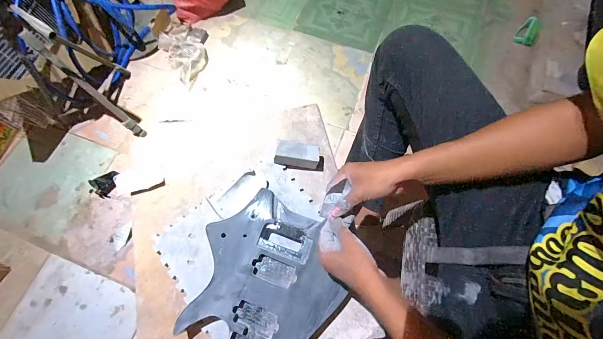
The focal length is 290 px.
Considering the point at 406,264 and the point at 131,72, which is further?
the point at 131,72

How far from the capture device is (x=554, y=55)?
3.676 feet

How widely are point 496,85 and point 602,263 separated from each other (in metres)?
1.096

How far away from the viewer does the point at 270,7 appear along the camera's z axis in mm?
1323

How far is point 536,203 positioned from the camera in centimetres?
38.9

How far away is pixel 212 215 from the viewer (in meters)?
0.589

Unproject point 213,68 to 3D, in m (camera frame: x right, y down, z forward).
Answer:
(-0.379, -0.434, 1.228)

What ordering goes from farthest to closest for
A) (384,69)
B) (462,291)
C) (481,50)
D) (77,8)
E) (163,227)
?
(481,50)
(77,8)
(163,227)
(384,69)
(462,291)

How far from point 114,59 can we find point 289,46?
2.408ft

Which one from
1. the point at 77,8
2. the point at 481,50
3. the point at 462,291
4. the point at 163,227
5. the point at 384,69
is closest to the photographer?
the point at 462,291

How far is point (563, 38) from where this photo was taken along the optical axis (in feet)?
3.747

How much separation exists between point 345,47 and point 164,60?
78.1 cm

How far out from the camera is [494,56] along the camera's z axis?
1220mm

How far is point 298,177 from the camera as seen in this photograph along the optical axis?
61.8 centimetres

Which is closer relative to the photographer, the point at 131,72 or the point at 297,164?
the point at 297,164

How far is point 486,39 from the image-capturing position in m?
1.249

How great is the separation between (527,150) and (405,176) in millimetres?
152

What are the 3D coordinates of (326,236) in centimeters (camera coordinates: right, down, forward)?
(4.1, 10.7, 45.6)

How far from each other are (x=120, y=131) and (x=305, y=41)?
85.1cm

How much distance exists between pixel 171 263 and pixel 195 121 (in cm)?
70.2

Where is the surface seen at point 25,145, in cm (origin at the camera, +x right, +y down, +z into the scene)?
(-106.6, -9.4, 110.5)

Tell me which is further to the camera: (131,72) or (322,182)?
(131,72)

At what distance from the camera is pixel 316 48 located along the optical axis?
125.8cm
